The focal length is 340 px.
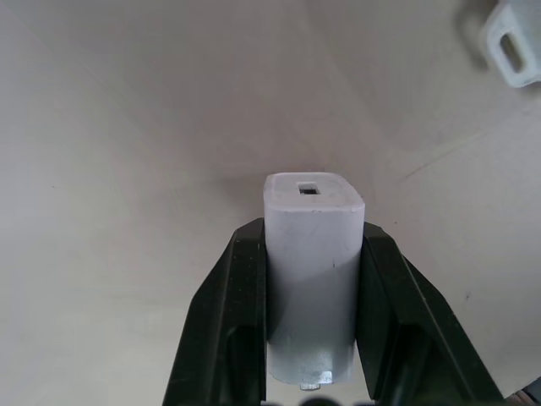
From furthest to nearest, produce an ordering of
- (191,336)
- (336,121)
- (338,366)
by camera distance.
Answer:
1. (336,121)
2. (338,366)
3. (191,336)

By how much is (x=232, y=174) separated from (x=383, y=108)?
0.052m

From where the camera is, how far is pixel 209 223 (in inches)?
4.65

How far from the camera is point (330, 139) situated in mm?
106

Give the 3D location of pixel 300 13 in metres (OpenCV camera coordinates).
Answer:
(0.008, -0.051, 0.089)

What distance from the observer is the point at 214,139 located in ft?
0.344

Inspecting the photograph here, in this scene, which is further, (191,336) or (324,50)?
(324,50)

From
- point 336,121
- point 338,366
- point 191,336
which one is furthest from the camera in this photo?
point 336,121

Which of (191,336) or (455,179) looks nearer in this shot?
(191,336)

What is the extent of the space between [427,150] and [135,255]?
109 millimetres

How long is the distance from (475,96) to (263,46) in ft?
0.218

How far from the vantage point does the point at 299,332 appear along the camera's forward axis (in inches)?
2.96

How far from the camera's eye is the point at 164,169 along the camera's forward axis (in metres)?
0.109

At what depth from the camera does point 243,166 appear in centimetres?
10.9

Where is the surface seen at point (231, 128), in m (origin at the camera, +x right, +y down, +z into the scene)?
(-0.012, -0.023, 0.103)

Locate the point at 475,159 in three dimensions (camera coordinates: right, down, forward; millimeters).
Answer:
(69, -15, 112)

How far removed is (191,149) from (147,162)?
15 millimetres

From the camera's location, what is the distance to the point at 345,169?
0.363ft

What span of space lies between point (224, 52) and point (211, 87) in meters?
0.010

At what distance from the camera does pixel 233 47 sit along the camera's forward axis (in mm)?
93

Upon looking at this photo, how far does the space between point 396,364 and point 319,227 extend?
0.097 feet

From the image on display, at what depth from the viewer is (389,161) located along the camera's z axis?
0.110 meters

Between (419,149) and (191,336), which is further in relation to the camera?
(419,149)
